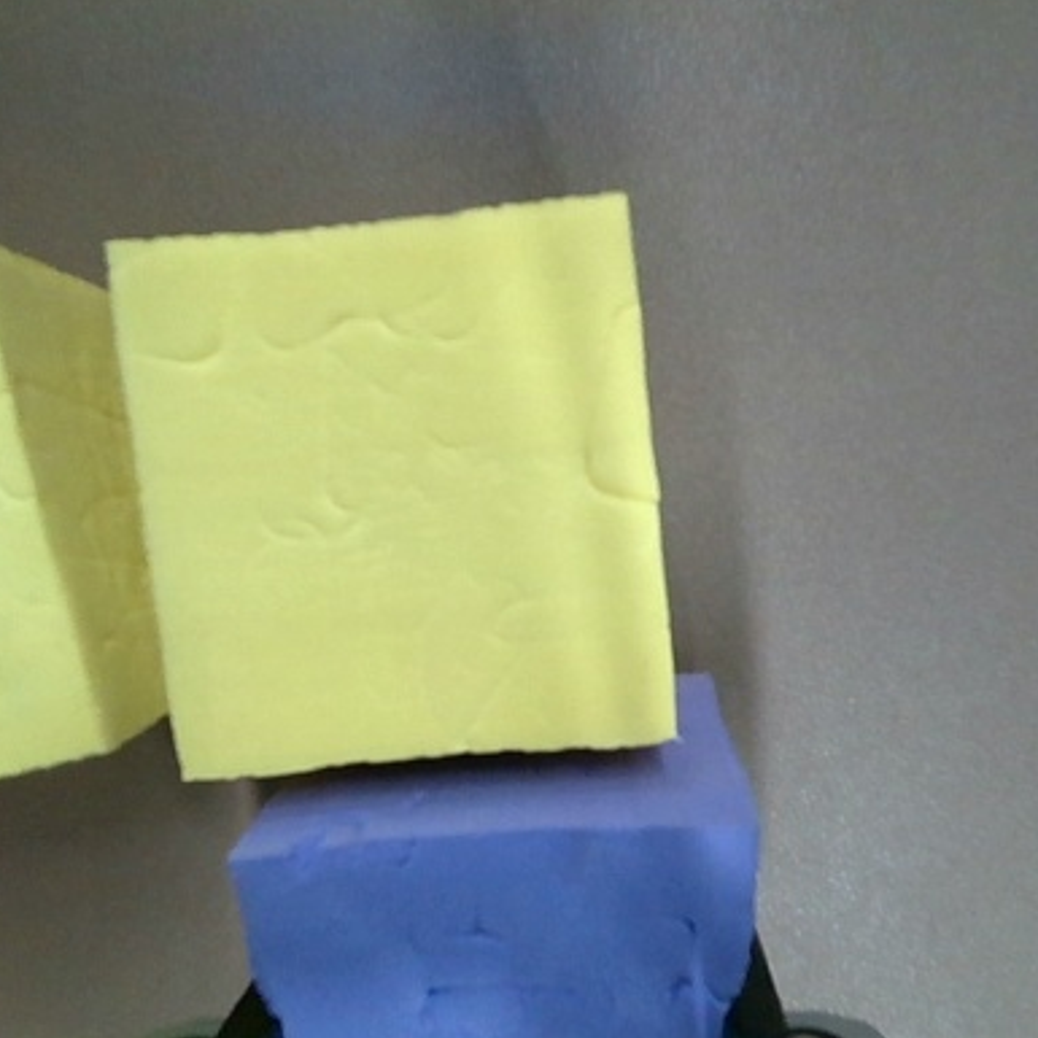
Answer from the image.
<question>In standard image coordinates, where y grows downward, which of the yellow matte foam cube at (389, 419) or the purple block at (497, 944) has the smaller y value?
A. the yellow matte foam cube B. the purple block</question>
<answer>A</answer>
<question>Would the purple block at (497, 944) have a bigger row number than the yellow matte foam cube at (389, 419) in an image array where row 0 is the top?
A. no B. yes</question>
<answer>B</answer>
